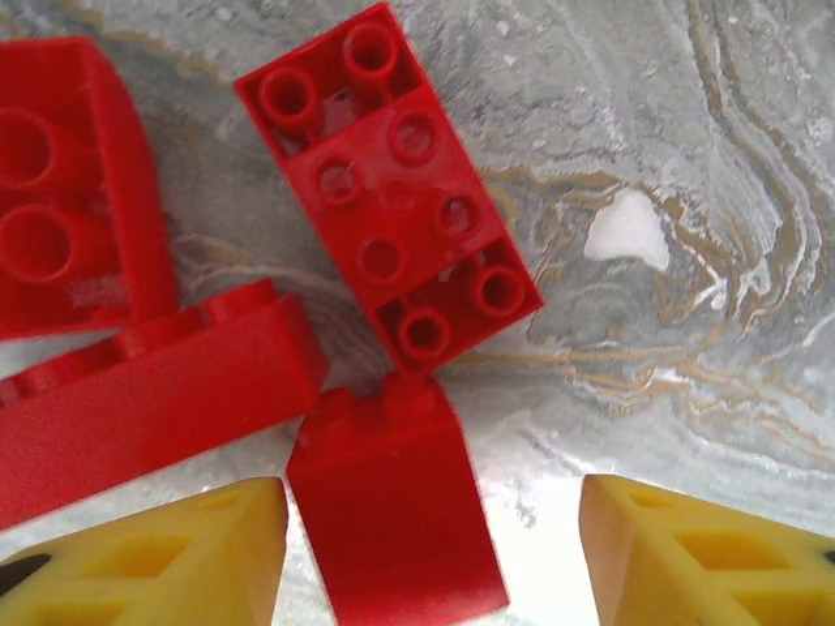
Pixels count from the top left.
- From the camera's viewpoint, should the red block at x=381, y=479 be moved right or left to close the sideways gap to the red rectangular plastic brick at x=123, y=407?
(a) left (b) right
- a
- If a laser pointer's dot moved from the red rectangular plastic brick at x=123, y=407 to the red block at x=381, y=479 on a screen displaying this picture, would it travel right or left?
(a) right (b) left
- a
